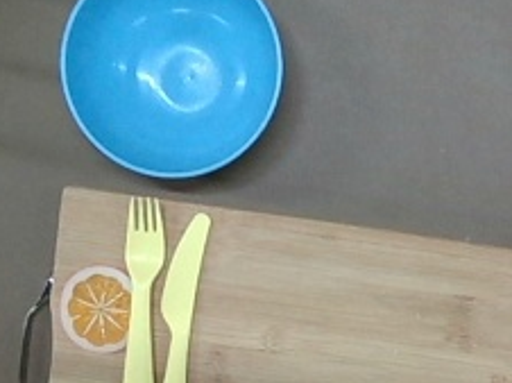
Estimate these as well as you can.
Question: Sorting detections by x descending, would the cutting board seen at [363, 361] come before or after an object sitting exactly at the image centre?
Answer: before

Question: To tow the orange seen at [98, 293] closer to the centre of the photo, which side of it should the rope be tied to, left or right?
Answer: right

